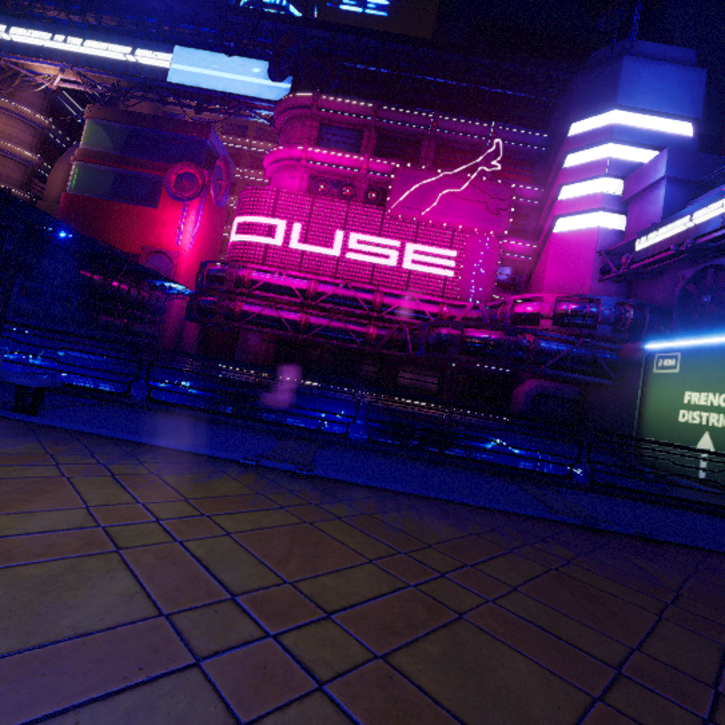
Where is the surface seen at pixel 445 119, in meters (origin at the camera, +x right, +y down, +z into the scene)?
(6.82, -20.17, 34.37)

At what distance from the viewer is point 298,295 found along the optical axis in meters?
31.4

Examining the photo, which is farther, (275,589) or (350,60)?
(350,60)

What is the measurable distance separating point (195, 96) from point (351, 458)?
4789 centimetres

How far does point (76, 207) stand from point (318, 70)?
2777 centimetres

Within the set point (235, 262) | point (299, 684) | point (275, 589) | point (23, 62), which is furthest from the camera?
point (23, 62)

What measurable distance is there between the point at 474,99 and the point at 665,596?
49.3m

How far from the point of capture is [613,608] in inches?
150

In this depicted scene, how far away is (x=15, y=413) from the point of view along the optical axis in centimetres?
647

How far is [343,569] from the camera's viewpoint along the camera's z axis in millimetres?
3526

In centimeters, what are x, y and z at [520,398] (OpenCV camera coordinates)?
(977, 216, 2693)

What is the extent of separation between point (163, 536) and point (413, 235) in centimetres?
3243

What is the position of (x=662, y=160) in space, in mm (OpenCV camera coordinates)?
(17785, -12014, 25008)

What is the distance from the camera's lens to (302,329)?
1233 inches

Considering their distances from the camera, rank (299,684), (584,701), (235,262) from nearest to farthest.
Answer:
1. (299,684)
2. (584,701)
3. (235,262)

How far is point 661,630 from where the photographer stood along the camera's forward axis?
3.55 metres

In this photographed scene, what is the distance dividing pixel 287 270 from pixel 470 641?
32.2 m

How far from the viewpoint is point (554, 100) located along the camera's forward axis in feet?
137

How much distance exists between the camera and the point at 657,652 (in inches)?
126

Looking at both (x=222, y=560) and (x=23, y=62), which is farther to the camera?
(x=23, y=62)

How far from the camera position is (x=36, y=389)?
279 inches

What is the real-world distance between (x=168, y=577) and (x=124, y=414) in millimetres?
6898

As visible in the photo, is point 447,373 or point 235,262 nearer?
point 235,262
